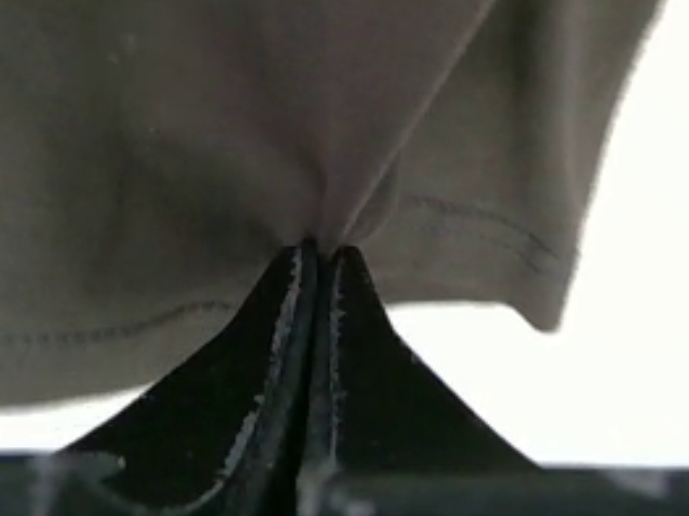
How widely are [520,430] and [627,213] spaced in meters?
0.06

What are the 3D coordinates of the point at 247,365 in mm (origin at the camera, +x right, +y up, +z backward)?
(-9, -10, -99)

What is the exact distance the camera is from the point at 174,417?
0.09 metres

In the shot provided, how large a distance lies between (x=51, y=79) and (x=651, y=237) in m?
0.13

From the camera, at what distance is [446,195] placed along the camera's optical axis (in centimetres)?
17.2

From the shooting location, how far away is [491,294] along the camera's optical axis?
0.20 meters

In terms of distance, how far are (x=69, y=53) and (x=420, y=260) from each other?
76 millimetres

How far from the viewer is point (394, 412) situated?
88 mm

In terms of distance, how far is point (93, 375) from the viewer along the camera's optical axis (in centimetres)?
16.4

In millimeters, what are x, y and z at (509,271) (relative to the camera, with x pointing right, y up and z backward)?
(30, -2, -191)

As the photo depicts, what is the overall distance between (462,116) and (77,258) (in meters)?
0.06

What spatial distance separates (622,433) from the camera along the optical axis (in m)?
0.24

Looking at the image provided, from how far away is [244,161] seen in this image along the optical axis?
0.14 m

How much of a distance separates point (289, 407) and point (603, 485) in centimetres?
5.9

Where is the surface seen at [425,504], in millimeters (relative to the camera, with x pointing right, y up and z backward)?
(3, -8, -34)

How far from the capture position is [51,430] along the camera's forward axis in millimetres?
196

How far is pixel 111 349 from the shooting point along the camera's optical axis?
0.16 m
